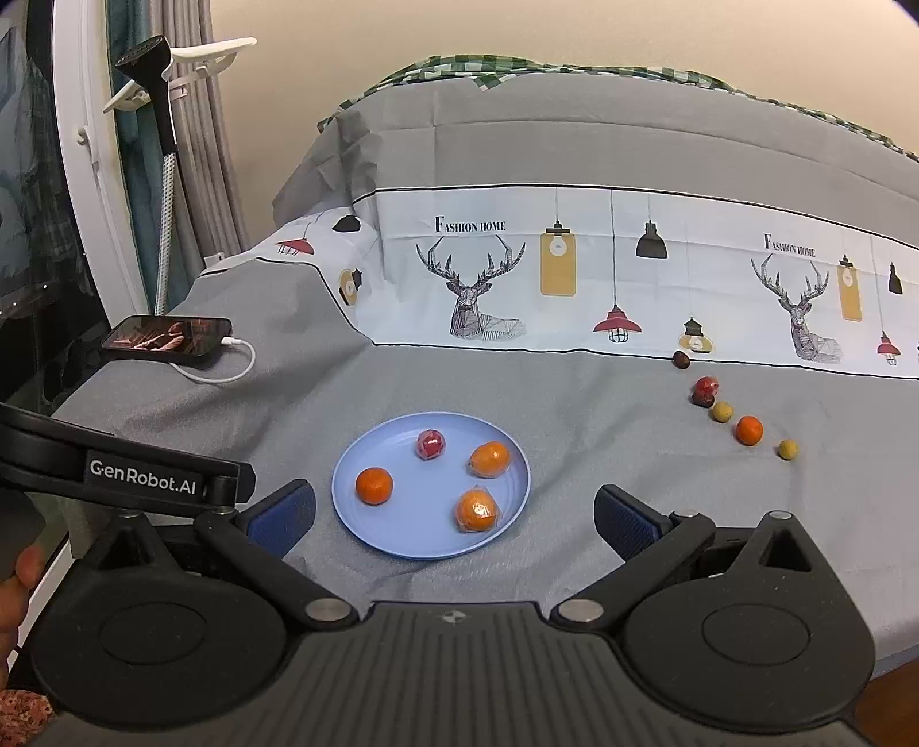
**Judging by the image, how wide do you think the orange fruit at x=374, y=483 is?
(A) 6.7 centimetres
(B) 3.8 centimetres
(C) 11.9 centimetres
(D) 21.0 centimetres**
B

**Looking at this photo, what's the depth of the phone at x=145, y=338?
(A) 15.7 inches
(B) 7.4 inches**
A

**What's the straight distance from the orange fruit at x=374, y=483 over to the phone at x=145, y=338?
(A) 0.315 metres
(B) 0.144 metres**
A

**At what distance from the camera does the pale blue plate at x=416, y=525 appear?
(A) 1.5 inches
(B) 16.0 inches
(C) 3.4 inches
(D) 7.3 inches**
B

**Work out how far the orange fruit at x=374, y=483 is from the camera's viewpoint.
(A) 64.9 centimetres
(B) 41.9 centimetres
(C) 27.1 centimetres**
B

